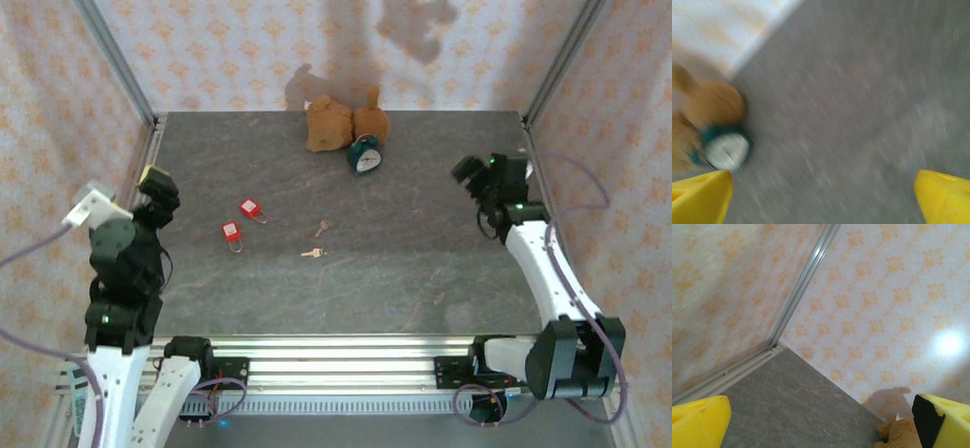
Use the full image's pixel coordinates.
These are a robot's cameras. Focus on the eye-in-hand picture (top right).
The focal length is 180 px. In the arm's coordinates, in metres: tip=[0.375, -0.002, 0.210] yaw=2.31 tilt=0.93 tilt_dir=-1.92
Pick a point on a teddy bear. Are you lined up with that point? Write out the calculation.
Teddy bear: at (711, 105)
Where the gripper would land if lowered straight down: (896, 175)
Offset right in the picture ≈ -0.307 m
Offset up in the picture ≈ 0.130 m
Picture right, in the arm's axes = (cos(yaw), sin(yaw)) = (cos(2.31), sin(2.31)) = (-0.674, 0.739)
Picture up, in the arm's axes = (-sin(yaw), cos(yaw)) = (-0.739, -0.674)
Move = offset right × picture right + offset up × picture up = -0.307 × (-0.674, 0.739) + 0.130 × (-0.739, -0.674) = (0.111, -0.314) m
Target = tip + move = (0.375, -0.002) + (0.111, -0.314) = (0.486, -0.316) m
Distance to move = √(0.111² + (-0.314)²) = 0.333 m
Lined up (within 0.02 m)? 0.333 ≥ 0.02, so no
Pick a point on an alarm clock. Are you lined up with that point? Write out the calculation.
Alarm clock: at (725, 151)
Where the gripper would land if lowered straight down: (896, 175)
Offset right in the picture ≈ -0.299 m
Offset up in the picture ≈ 0.043 m
Picture right, in the arm's axes = (cos(yaw), sin(yaw)) = (cos(2.31), sin(2.31)) = (-0.674, 0.739)
Picture up, in the arm's axes = (-sin(yaw), cos(yaw)) = (-0.739, -0.674)
Move = offset right × picture right + offset up × picture up = -0.299 × (-0.674, 0.739) + 0.043 × (-0.739, -0.674) = (0.170, -0.250) m
Target = tip + move = (0.375, -0.002) + (0.170, -0.250) = (0.545, -0.252) m
Distance to move = √(0.170² + (-0.250)²) = 0.302 m
Lined up (within 0.02 m)? 0.302 ≥ 0.02, so no
